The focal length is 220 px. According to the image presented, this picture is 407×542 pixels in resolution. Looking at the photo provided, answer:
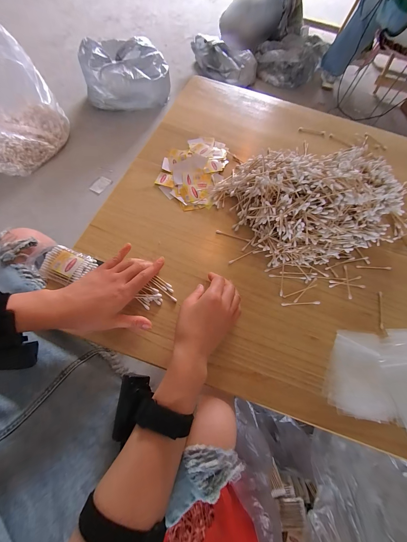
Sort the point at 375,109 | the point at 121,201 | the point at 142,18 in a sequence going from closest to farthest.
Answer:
1. the point at 121,201
2. the point at 375,109
3. the point at 142,18

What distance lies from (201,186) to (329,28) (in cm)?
227.6

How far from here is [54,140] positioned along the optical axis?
1.073 metres

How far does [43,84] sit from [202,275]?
134.4 cm

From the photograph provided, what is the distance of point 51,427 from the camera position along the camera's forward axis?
0.975ft

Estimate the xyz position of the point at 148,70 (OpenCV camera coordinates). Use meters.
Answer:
(-0.293, -1.057, 1.147)

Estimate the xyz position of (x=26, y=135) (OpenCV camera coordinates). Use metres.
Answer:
(-0.832, -0.640, 1.024)

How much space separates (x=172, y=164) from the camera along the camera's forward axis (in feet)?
1.554

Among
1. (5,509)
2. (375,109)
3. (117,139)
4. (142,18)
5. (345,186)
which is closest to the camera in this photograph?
(5,509)

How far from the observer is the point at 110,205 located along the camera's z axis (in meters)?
0.432

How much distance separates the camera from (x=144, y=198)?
0.449m

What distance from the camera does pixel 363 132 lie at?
0.568m

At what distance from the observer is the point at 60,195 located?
1056 millimetres

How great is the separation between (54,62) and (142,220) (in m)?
1.757

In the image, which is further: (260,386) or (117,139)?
(117,139)

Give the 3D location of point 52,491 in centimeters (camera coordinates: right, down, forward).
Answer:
(-17.4, 25.4, 25.0)

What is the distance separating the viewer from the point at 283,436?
59.2cm

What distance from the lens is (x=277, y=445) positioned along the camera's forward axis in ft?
1.940

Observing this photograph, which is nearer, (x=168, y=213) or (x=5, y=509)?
(x=5, y=509)

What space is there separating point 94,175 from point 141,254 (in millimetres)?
920

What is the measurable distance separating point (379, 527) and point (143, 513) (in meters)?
0.547

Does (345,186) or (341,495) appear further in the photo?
(341,495)

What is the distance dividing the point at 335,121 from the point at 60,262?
73.1cm
